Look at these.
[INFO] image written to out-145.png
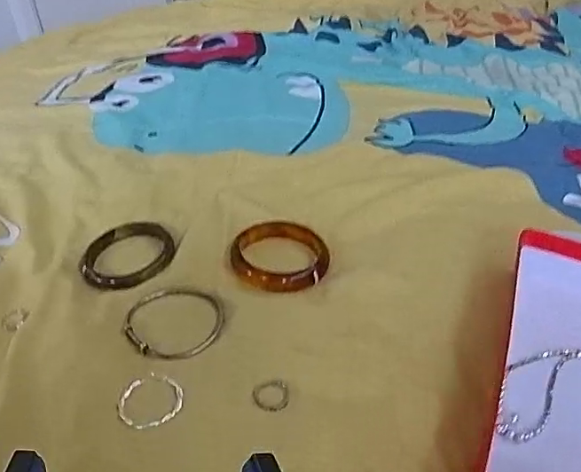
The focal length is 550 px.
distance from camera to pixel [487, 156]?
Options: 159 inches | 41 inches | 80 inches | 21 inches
21 inches
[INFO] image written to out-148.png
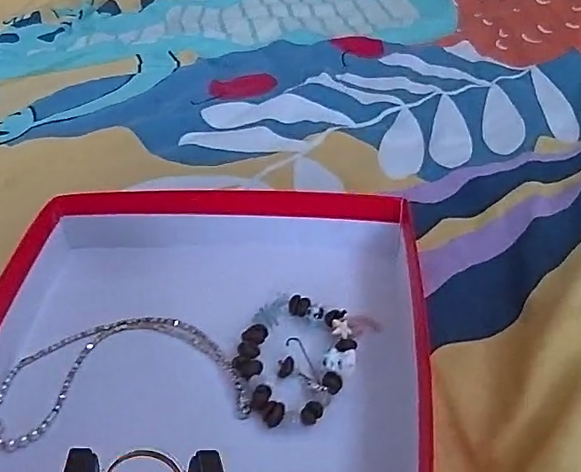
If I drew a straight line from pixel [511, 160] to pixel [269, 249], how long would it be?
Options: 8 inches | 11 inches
8 inches
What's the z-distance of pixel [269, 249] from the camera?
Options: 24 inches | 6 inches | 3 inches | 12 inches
12 inches
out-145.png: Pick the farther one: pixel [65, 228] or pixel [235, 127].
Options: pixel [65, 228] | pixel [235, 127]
pixel [235, 127]
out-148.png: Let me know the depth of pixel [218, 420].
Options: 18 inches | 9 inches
9 inches
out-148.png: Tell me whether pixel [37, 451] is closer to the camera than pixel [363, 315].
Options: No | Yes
Yes
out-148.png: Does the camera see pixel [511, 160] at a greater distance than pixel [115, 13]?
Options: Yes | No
No
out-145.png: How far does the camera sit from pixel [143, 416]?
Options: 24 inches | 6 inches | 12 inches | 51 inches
12 inches
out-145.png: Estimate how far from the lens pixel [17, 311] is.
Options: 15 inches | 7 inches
15 inches
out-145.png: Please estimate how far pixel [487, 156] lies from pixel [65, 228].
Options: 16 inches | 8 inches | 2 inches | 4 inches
16 inches
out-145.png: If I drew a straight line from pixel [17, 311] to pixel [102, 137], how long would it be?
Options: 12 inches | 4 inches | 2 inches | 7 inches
12 inches
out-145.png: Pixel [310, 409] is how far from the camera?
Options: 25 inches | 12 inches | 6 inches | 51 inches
12 inches
